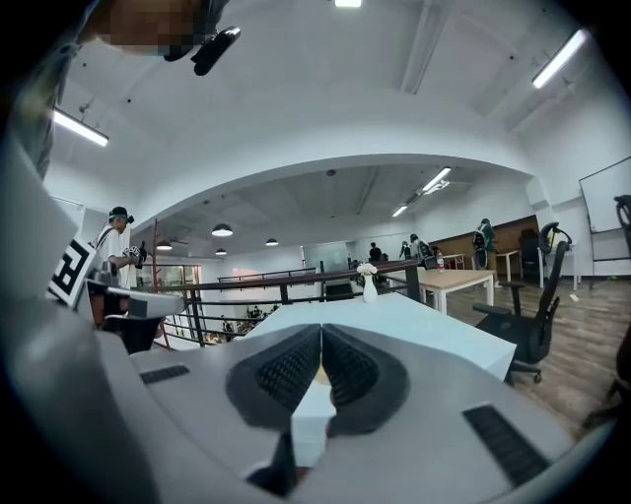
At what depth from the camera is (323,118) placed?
149.5 cm

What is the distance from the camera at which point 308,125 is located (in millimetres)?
1498

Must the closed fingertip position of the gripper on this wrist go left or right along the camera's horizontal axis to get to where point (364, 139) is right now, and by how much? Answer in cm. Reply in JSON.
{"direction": "right", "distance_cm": 48.8}

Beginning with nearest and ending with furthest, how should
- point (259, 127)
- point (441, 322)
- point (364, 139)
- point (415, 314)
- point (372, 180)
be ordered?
point (441, 322) → point (415, 314) → point (364, 139) → point (259, 127) → point (372, 180)

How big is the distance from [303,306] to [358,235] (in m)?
5.193

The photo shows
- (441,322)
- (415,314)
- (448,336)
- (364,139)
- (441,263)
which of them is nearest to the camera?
(448,336)

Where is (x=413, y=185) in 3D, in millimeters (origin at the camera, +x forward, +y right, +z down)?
(4424, 3196, -2274)

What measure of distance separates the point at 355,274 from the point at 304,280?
47.2 centimetres

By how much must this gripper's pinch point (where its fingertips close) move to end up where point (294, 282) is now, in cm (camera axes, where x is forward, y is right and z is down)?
(126.0, -24.2, 23.6)

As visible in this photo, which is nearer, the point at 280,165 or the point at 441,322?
the point at 441,322

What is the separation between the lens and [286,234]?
20.194ft

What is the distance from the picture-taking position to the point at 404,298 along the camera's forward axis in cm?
95.6

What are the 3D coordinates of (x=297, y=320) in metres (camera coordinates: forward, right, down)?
(0.844, -0.142, 0.417)

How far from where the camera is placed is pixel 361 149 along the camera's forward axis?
4.514ft

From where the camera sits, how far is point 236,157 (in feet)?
5.046

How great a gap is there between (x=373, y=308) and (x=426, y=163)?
6.050ft

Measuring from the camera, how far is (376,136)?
138.7 cm

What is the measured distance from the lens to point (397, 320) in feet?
2.133

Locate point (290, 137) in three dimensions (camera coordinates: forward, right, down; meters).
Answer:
(1.494, -0.361, -1.350)

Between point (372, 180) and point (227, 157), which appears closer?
point (227, 157)

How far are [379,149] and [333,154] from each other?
49.7cm

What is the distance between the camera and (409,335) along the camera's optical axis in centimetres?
49.2

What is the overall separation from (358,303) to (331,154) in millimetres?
1461

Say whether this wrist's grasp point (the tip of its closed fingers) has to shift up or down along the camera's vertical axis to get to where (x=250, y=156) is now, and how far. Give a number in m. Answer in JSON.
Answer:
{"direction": "up", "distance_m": 1.197}

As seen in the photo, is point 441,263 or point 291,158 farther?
point 441,263

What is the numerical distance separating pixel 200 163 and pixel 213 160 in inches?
10.71

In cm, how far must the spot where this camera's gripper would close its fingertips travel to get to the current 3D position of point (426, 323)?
70.0
